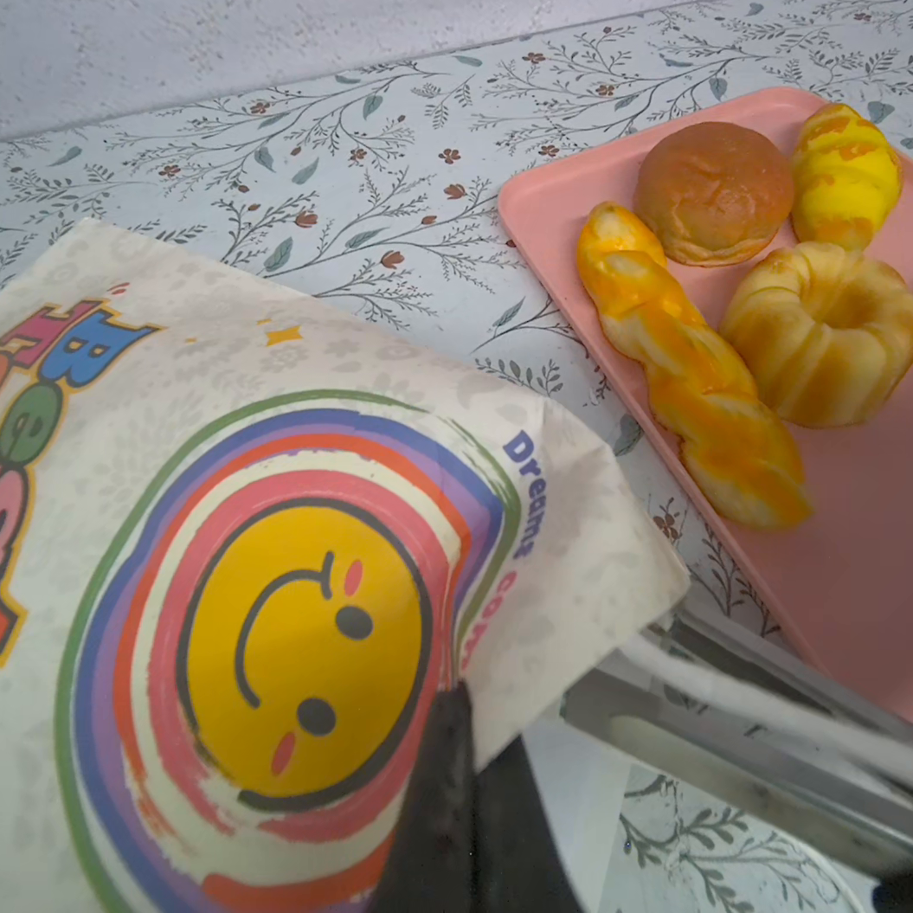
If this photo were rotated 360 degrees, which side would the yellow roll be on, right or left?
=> right
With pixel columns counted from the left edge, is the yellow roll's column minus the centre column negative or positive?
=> positive
